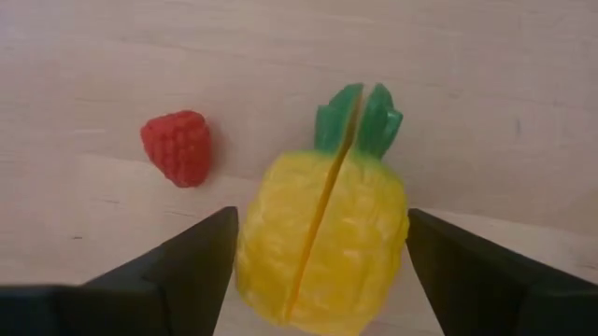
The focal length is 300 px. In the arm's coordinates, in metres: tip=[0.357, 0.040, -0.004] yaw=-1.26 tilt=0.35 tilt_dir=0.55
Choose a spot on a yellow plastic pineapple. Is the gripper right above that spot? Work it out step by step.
Yellow plastic pineapple: pixel (322, 238)
Where the gripper would land: (327, 218)
Error right in the picture: about -0.002 m
Error up in the picture: about 0.001 m
Picture right, in the arm's axes = (cos(yaw), sin(yaw)) = (cos(-1.26), sin(-1.26)) = (0.306, -0.952)
Picture up, in the arm's axes = (-sin(yaw), cos(yaw)) = (0.952, 0.306)
Move = error right * picture right + error up * picture up = -0.002 * (0.306, -0.952) + 0.001 * (0.952, 0.306) = (0.000, 0.002) m
Goal = tip + move = (0.357, 0.040) + (0.000, 0.002) = (0.357, 0.042) m
Distance to move = sqrt(0.000^2 + 0.002^2) = 0.002 m
Lined up (within 0.02 m)? 0.002 < 0.02, so yes
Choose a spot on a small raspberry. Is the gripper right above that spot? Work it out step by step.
Small raspberry: pixel (178, 146)
Where the gripper would land: (327, 218)
Error right in the picture: about -0.052 m
Error up in the picture: about 0.025 m
Picture right, in the arm's axes = (cos(yaw), sin(yaw)) = (cos(-1.26), sin(-1.26)) = (0.306, -0.952)
Picture up, in the arm's axes = (-sin(yaw), cos(yaw)) = (0.952, 0.306)
Move = error right * picture right + error up * picture up = -0.052 * (0.306, -0.952) + 0.025 * (0.952, 0.306) = (0.008, 0.057) m
Goal = tip + move = (0.357, 0.040) + (0.008, 0.057) = (0.365, 0.097) m
Distance to move = sqrt(0.008^2 + 0.057^2) = 0.058 m
Lined up (within 0.02 m)? 0.058 >= 0.02, so no
